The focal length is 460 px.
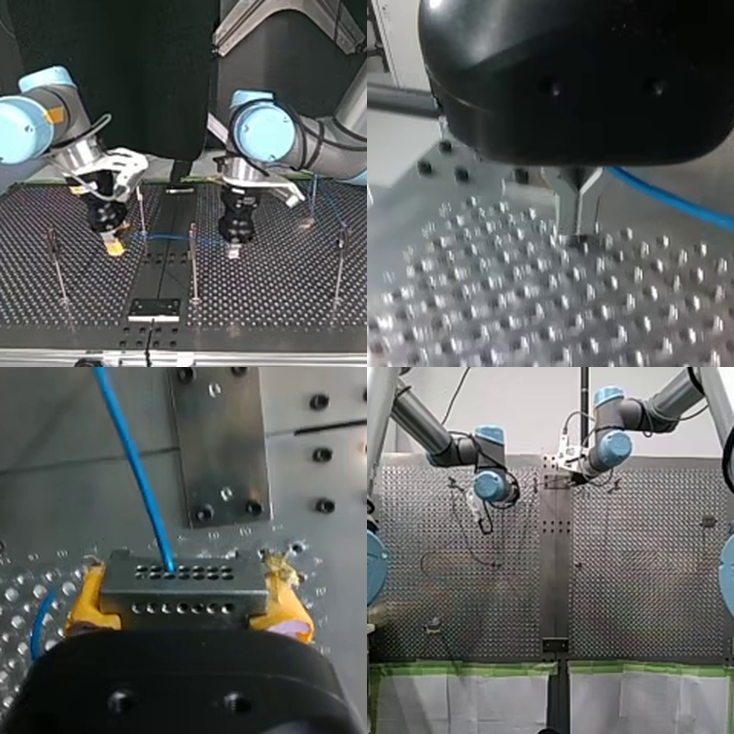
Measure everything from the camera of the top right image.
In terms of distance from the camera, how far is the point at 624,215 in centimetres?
28.2

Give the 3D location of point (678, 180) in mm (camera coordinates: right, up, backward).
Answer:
(84, 1, -309)

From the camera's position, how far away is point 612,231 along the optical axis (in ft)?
0.889

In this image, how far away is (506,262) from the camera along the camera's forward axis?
0.253 m

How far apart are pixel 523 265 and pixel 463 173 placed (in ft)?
0.321

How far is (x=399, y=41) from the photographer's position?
176.1cm

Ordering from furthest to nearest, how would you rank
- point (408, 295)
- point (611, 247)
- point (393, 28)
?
point (393, 28)
point (611, 247)
point (408, 295)

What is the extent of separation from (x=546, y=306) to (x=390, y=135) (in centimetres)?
162.5

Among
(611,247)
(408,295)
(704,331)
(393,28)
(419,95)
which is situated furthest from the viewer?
(393,28)

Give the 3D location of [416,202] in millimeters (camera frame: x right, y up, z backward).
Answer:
(-87, -12, -299)

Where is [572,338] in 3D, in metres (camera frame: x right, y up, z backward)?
(0.010, -0.071, -0.212)

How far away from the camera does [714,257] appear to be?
0.827ft

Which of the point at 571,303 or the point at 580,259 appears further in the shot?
the point at 580,259

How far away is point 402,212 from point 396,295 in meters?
0.070

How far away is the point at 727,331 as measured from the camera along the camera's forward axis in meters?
0.213

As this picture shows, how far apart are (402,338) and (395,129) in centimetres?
165.6

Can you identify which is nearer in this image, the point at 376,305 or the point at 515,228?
the point at 376,305

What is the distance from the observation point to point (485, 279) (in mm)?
243

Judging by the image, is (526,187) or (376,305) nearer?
(376,305)

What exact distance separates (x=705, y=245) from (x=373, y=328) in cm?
17.8

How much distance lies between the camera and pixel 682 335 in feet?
0.695

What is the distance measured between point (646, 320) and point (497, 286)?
76mm

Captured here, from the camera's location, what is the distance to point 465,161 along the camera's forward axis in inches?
13.21
